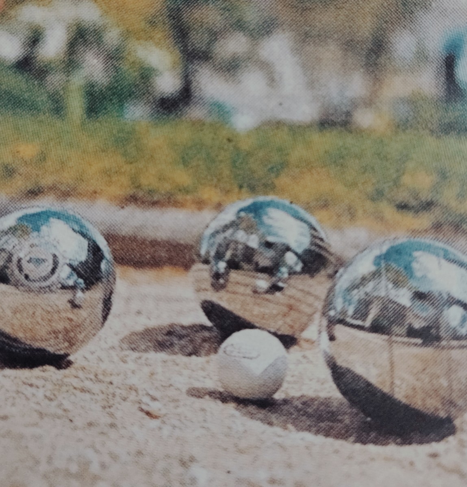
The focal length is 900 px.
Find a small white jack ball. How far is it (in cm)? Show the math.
Pixel: (252, 364)
Endpoints: (243, 329), (261, 399)
Span in the image = sqrt((261 - 243)^2 + (399 - 329)^2) = 72 px
Actual span: about 3.2 cm
Depth = focal length * actual span / span in the image = 900 * 3.2 / 72 = 40.0 cm
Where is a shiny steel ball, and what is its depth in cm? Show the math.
Pixel: (261, 266)
Endpoints: (227, 334), (289, 203)
Span in the image = sqrt((289 - 227)^2 + (334 - 203)^2) = 145 px
Actual span: about 6.8 cm
Depth = focal length * actual span / span in the image = 900 * 6.8 / 145 = 42.2 cm
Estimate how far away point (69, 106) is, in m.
0.428
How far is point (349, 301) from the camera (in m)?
0.387
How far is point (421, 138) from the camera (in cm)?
41.7
